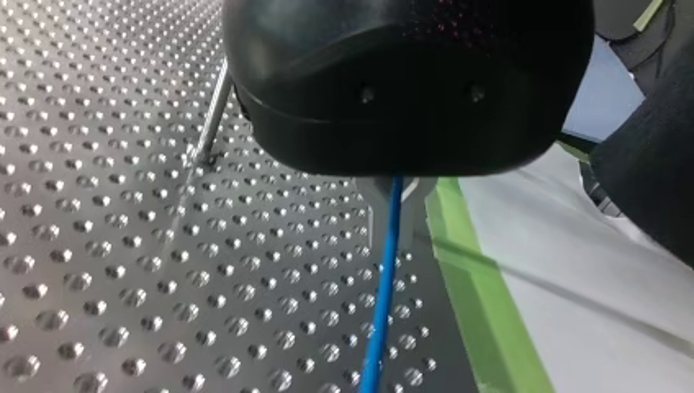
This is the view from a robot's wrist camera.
Could you estimate how far the spot at pixel (349,180) is from the camera?
34.3cm.
What distance is the spot at pixel (225,256) from the camera at?
22.8cm.
I want to know how far the spot at pixel (76,289) is from the camera.
18.1cm.
Work out how much farther the spot at pixel (583,259) lies from the camera than the spot at pixel (13,174) does.
22.6cm.
Compute the depth of the spot at pixel (200,262) in camera coordinates.
21.8cm.
How far do you reckon the spot at pixel (200,262) is from the spot at pixel (225,256)?
1.3cm.
